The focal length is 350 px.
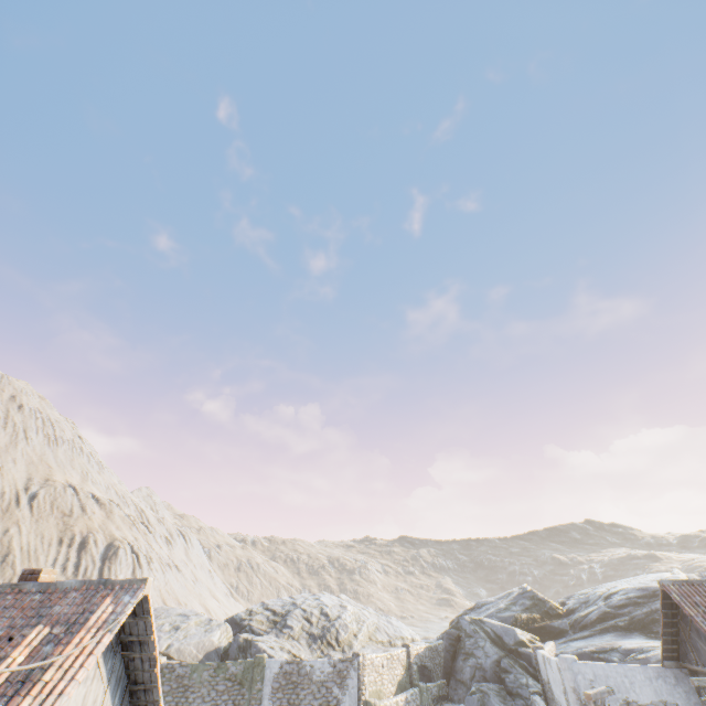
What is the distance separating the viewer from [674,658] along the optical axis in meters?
15.7

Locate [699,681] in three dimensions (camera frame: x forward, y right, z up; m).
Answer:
(12.85, 12.63, -11.95)

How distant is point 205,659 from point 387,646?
599 inches

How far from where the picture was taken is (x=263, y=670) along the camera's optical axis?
68.9 feet

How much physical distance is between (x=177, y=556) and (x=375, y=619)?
55.3m

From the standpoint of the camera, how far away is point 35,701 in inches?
220

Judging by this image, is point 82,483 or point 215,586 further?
point 215,586

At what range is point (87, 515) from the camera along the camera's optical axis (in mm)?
53500

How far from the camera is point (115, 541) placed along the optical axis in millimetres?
49844

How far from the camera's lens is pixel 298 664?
21.2m

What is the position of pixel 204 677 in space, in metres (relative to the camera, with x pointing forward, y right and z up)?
(20.95, -8.81, -19.28)

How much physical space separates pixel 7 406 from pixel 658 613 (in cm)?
9725

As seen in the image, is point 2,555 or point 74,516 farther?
point 74,516

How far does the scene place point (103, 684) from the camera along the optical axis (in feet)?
25.0

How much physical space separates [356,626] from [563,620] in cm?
1726

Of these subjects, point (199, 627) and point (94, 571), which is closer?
point (199, 627)

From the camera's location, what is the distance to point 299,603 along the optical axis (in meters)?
33.1

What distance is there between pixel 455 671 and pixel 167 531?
7467 centimetres

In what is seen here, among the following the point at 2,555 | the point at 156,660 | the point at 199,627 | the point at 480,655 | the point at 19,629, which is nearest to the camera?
the point at 19,629

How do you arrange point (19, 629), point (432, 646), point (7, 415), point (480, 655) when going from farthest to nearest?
point (7, 415), point (432, 646), point (480, 655), point (19, 629)

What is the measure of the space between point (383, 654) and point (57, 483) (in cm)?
5924

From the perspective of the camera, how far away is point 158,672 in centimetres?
833

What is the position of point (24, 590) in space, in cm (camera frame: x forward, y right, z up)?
(782, -727, -527)
